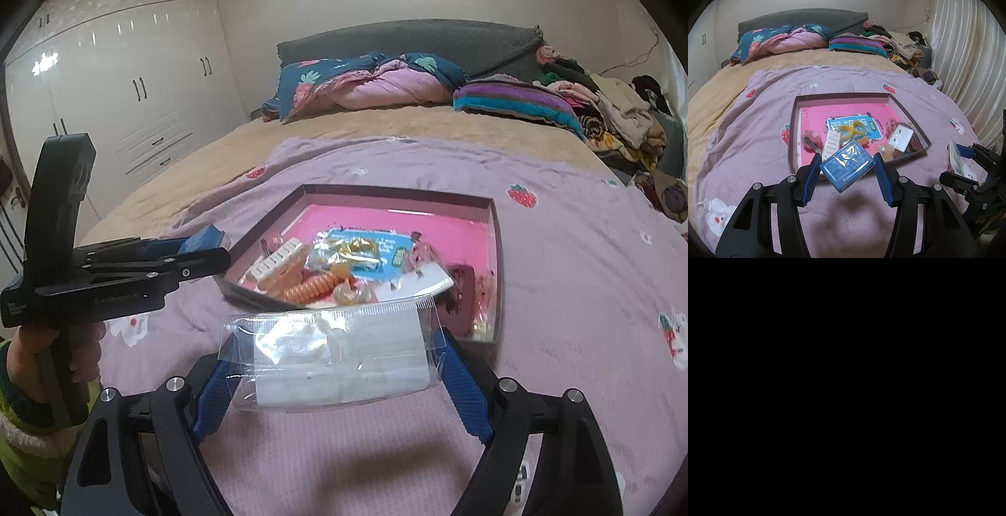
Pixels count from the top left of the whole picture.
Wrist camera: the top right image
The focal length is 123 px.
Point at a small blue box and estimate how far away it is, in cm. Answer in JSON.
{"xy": [848, 166], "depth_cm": 10.0}
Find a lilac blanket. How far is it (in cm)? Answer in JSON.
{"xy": [747, 139], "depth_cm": 22.7}
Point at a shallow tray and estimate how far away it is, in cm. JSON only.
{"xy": [883, 112], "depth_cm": 36.6}
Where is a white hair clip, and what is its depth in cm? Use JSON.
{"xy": [831, 144], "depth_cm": 21.2}
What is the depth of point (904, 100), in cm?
44.3
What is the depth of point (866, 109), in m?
0.360
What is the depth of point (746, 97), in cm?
30.4
